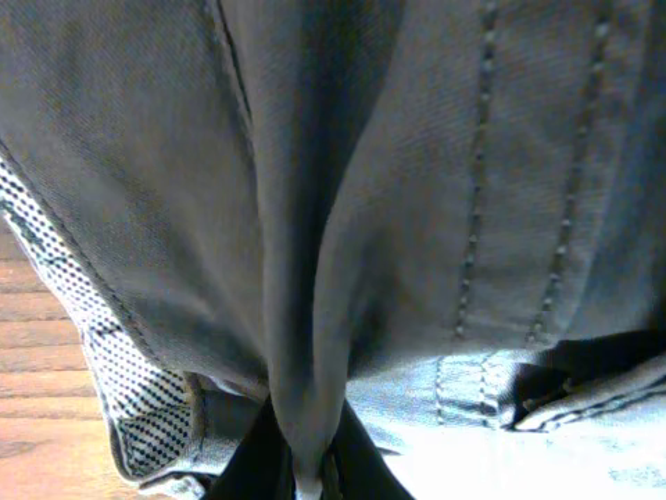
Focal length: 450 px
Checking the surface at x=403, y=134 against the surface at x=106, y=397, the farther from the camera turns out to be the surface at x=106, y=397.
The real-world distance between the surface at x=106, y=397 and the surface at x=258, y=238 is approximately 5 centimetres.
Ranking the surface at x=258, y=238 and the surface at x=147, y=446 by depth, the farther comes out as the surface at x=147, y=446.
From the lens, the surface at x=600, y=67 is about 7 centimetres away.
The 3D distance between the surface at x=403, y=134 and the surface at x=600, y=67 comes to 3 centimetres.
